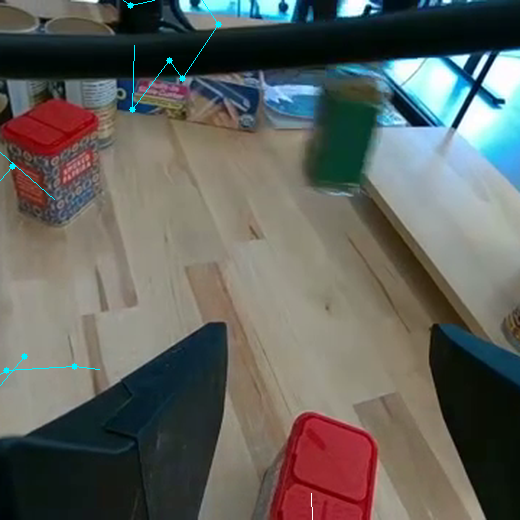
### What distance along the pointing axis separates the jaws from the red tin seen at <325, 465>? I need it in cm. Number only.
8.7

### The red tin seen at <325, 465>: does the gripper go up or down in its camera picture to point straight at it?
down

